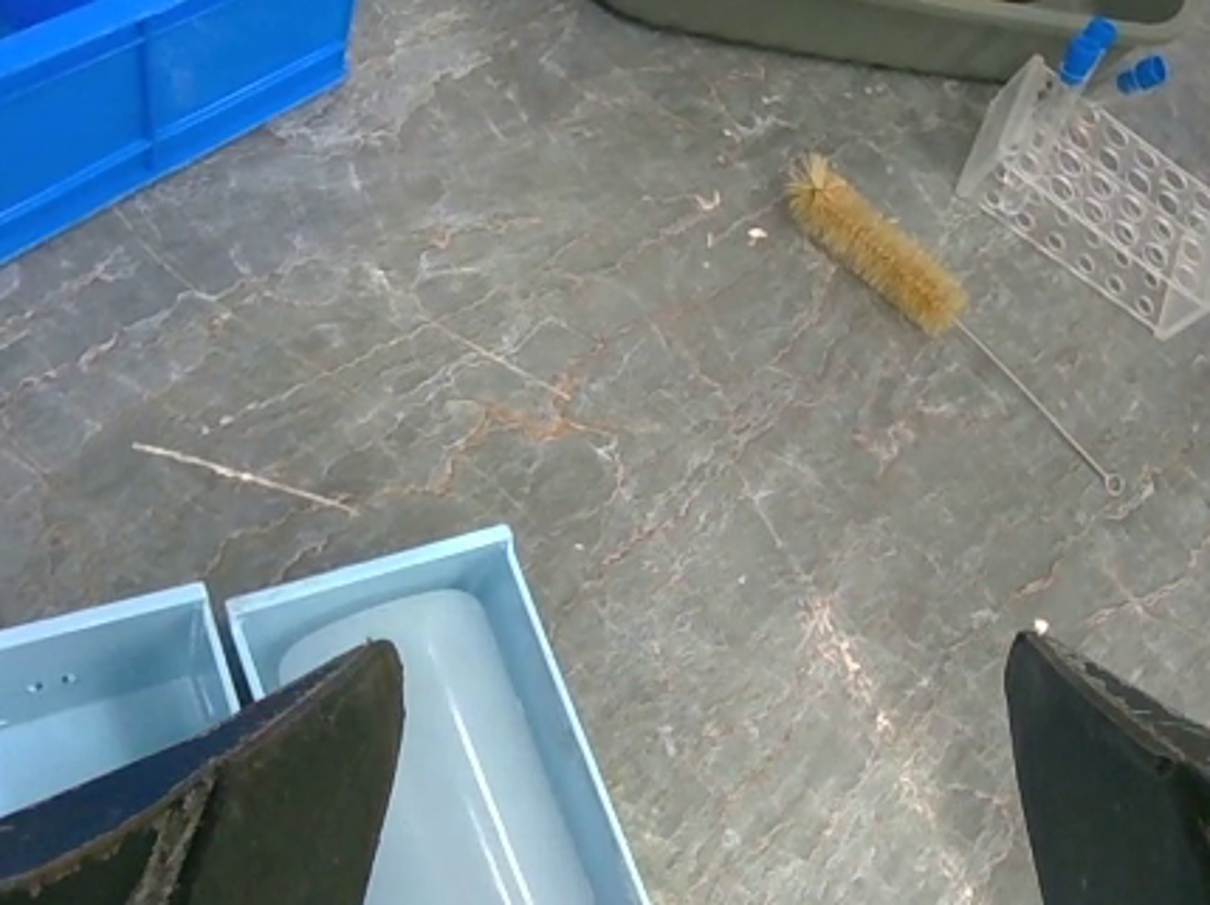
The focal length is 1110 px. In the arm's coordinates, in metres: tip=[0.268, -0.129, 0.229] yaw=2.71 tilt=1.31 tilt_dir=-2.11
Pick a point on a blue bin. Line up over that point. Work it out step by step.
Blue bin: at (18, 69)
Spot straight below the gripper: (480, 826)
Error right in the picture ≈ -0.138 m
Error up in the picture ≈ 0.174 m
Picture right, in the arm's axes = (cos(yaw), sin(yaw)) = (cos(2.71), sin(2.71)) = (-0.908, 0.418)
Picture up, in the arm's axes = (-sin(yaw), cos(yaw)) = (-0.418, -0.908)
Move = error right × picture right + error up × picture up = -0.138 × (-0.908, 0.418) + 0.174 × (-0.418, -0.908) = (0.053, -0.216) m
Goal = tip + move = (0.268, -0.129) + (0.053, -0.216) = (0.321, -0.345) m
Length of the move = √(0.053² + (-0.216)²) = 0.222 m
Lined up before moving (within 0.02 m)? 0.222 ≥ 0.02, so no
